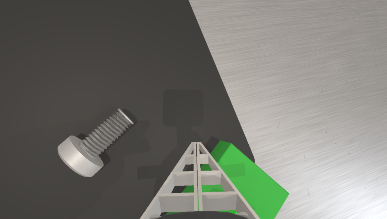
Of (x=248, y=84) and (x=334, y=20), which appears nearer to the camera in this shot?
(x=248, y=84)

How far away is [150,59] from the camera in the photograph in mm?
217

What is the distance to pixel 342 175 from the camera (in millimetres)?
287

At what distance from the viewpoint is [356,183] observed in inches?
11.59

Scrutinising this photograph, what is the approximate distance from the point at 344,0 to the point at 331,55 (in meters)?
0.088

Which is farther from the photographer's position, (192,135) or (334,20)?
(334,20)

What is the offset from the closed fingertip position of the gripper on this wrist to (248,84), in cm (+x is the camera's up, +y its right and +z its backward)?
(5.6, 6.5, -9.7)

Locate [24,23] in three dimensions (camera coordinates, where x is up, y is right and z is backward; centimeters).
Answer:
(7.7, -15.1, -18.6)

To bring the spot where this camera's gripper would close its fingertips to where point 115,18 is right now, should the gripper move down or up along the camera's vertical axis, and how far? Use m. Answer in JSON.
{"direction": "up", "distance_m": 0.118}

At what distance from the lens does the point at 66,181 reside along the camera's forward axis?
7.54 inches

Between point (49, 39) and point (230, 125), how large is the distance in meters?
0.200

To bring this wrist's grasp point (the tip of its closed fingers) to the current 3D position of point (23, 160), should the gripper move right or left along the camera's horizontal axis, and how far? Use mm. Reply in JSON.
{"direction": "left", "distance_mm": 151}

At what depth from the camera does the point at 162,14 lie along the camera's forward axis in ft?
0.731

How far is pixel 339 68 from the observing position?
293mm

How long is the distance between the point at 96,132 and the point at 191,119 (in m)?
0.096

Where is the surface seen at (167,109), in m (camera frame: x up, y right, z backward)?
(0.000, -0.027, -0.221)

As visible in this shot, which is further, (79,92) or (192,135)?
(192,135)

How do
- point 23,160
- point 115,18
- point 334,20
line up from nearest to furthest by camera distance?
point 23,160, point 115,18, point 334,20

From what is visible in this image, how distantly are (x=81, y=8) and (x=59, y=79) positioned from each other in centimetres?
7.2

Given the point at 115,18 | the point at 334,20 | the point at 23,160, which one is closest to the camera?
the point at 23,160

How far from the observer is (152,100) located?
0.710ft

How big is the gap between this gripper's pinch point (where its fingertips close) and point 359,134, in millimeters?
279

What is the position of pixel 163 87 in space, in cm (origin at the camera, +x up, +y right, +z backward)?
(2.3, -3.2, -22.0)

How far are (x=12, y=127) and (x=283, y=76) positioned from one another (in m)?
0.291

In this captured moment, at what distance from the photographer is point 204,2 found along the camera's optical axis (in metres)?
0.237

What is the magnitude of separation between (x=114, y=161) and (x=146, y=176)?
35mm

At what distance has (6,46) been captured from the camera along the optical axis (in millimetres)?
182
